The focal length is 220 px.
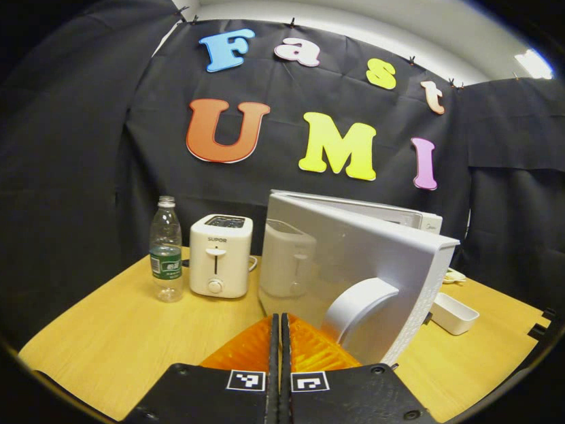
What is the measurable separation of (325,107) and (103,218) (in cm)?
99.6

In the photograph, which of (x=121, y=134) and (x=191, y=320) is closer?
(x=191, y=320)

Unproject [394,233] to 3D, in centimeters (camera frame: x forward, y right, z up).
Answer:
(12.4, 7.0, -1.5)

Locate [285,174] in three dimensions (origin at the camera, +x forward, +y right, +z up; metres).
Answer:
(0.802, 0.010, 0.159)

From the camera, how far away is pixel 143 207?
0.700 meters

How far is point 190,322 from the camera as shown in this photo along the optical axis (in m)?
0.295

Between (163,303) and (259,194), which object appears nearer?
(163,303)

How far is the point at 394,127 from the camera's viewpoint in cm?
87.0

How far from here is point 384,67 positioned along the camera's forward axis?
2.777ft

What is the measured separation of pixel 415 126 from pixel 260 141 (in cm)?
79.8

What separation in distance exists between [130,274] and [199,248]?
209 millimetres

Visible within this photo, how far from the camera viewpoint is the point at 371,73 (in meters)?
0.838

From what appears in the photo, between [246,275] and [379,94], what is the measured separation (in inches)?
42.05

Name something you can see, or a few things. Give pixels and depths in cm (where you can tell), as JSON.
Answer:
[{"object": "light wooden desk", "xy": [126, 338], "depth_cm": 20.0}, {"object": "half-open microwave door", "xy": [355, 270], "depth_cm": 14.8}, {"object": "handle", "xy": [357, 307], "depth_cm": 10.8}, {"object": "white two-slot toaster", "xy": [219, 255], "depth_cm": 37.8}, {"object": "clear plastic water bottle", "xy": [166, 249]}]

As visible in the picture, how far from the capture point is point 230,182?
0.761 meters

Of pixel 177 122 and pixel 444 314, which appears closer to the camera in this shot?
pixel 444 314

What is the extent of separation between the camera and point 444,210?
0.916 m

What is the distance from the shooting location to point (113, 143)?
56.5 cm
